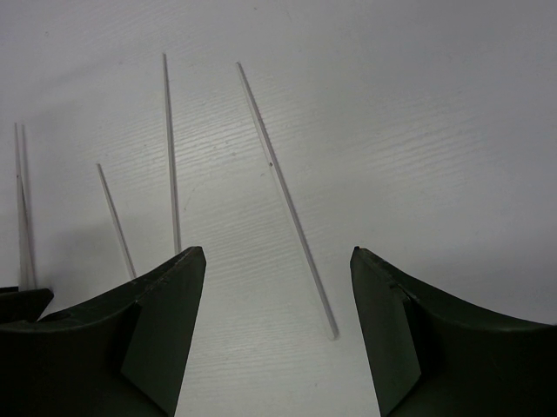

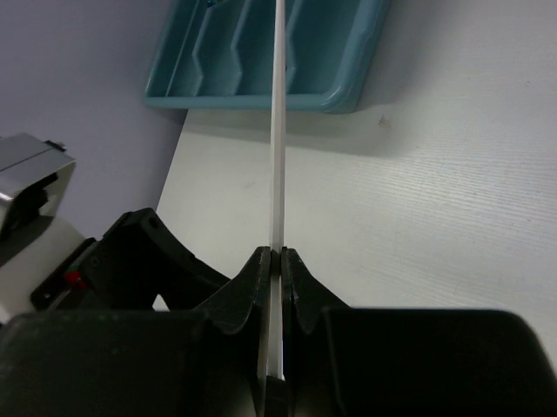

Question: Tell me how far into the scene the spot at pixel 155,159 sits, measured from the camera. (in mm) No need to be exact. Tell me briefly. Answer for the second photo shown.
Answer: 753 millimetres or so.

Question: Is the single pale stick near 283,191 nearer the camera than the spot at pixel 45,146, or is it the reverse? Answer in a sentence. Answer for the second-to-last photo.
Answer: The closer one is the single pale stick near 283,191.

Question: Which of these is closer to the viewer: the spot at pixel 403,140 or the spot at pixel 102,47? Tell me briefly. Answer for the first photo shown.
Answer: The spot at pixel 403,140, I think.

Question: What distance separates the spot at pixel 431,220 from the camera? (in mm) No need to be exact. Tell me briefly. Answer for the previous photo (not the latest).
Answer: Somewhere near 245 millimetres.

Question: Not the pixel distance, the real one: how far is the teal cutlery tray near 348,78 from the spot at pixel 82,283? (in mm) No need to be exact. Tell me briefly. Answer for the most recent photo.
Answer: About 294 millimetres, straight-line.

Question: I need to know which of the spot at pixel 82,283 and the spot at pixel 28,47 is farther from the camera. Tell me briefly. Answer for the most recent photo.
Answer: Farther: the spot at pixel 28,47

